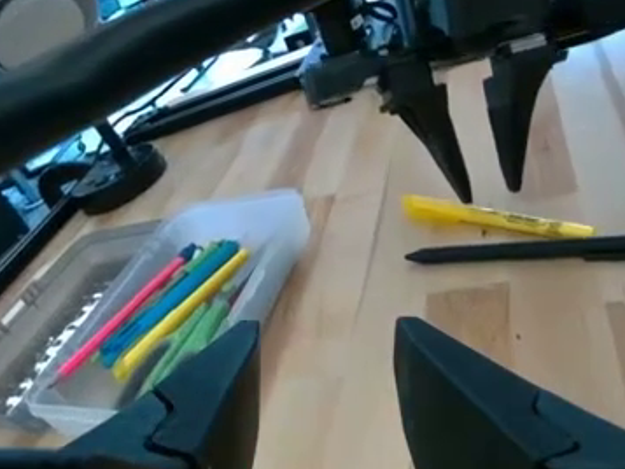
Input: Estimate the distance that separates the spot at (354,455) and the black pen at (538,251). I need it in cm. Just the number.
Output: 15.4
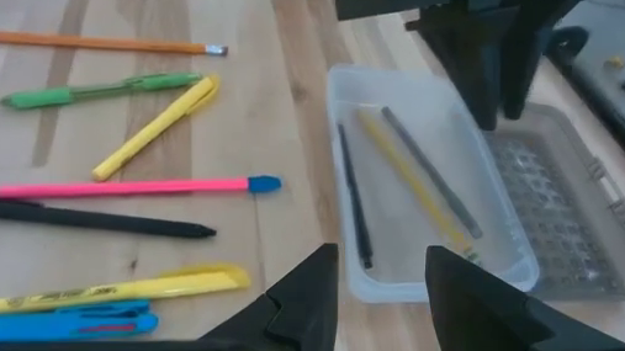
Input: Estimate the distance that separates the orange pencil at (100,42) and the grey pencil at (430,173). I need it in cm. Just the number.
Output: 30.5
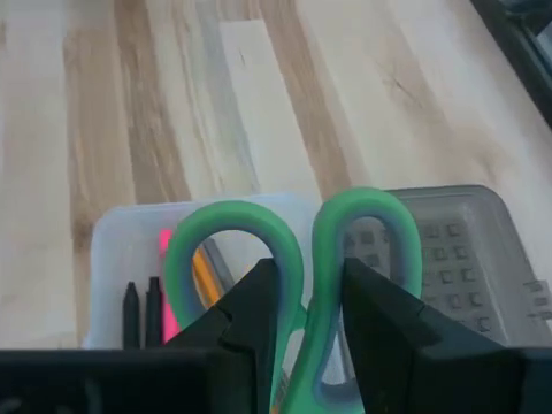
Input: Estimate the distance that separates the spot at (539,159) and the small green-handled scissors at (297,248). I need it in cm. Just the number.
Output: 31.3
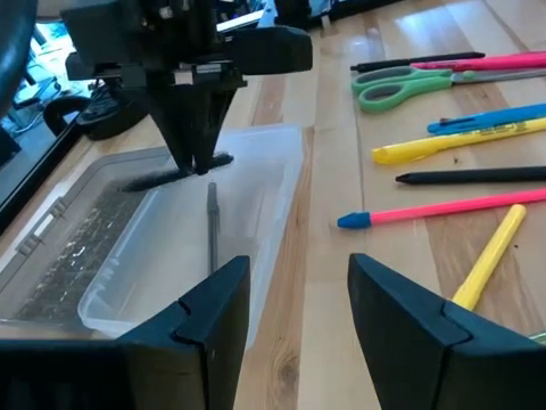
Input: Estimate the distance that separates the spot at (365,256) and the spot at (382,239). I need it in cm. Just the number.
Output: 17.5
